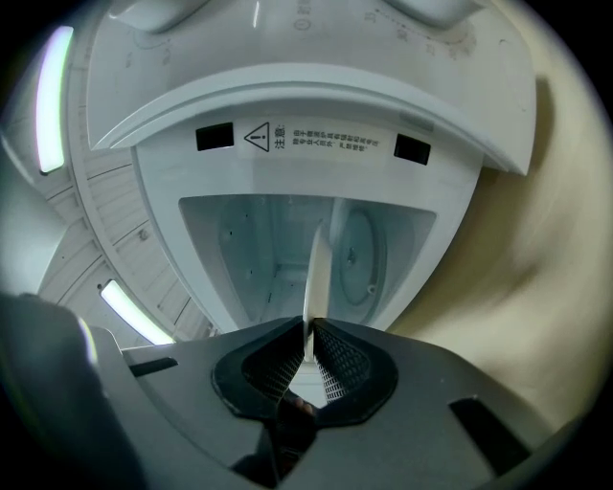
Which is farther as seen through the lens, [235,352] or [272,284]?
[272,284]

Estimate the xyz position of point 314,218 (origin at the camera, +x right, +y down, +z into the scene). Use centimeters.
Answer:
(1.7, -5.8, 33.9)

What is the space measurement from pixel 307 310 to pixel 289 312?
9.47 inches

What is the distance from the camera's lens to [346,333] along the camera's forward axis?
75mm

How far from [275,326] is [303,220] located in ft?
0.917

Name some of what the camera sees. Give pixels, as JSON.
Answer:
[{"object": "plate", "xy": [316, 263]}]

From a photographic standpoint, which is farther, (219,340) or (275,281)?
(275,281)

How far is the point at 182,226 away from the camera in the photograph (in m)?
0.081

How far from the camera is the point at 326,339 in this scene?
0.273 ft

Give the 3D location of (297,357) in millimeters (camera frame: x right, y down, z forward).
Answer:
(-8, 89, 95)

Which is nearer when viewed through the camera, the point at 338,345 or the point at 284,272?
the point at 338,345

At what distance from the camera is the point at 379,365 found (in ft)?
0.152

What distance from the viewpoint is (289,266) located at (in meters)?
0.391

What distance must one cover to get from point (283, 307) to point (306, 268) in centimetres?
12.2

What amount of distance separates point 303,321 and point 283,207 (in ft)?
0.875

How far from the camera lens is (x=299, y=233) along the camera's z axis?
0.359 meters

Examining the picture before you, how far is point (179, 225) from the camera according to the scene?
81 mm

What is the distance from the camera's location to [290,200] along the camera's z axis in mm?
312
